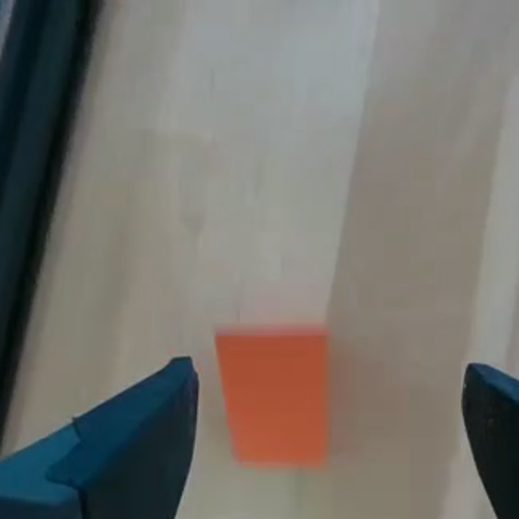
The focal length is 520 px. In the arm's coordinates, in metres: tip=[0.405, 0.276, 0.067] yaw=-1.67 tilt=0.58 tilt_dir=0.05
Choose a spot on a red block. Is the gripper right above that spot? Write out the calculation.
Red block: pixel (273, 395)
Going straight down, the gripper lands at: (335, 396)
Error right in the picture ≈ -0.019 m
Error up in the picture ≈ -0.001 m
Picture right, in the arm's axes = (cos(yaw), sin(yaw)) = (cos(-1.67), sin(-1.67)) = (-0.099, -0.995)
Picture up, in the arm's axes = (-sin(yaw), cos(yaw)) = (0.995, -0.099)
Move = error right · picture right + error up · picture up = -0.019 · (-0.099, -0.995) + (-0.001) · (0.995, -0.099) = (0.001, 0.019) m
Target = tip + move = (0.405, 0.276) + (0.001, 0.019) = (0.406, 0.295) m
Distance to move = √(0.001² + 0.019²) = 0.019 m
Lined up (within 0.02 m)? 0.019 < 0.02, so yes
